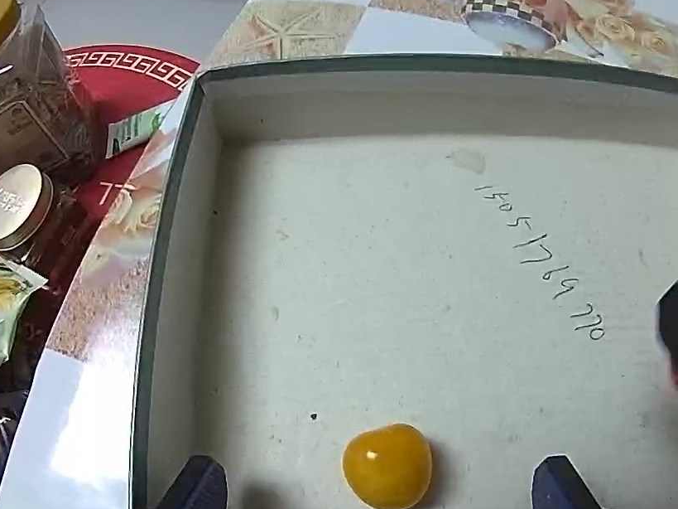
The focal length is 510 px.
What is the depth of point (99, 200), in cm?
39.8
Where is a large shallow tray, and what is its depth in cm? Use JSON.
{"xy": [449, 245], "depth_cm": 15.8}
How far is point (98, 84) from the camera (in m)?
0.455
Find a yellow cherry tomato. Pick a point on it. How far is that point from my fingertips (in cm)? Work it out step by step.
Where the fingertips would meet: at (377, 460), depth ≈ 13.1 cm
Yellow cherry tomato: at (384, 462), depth ≈ 11.7 cm
Forward = object depth − fingertip depth = 11.7 − 13.1 = -1.4 cm
Right of the fingertips ≈ 0.2 cm
Down from the fingertips ≈ -0.3 cm
Straight-line distance = √(forward² + right² + down²) = √((-1.4)² + 0.2² + (-0.3)²) = 1.4 cm
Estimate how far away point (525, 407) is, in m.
0.140
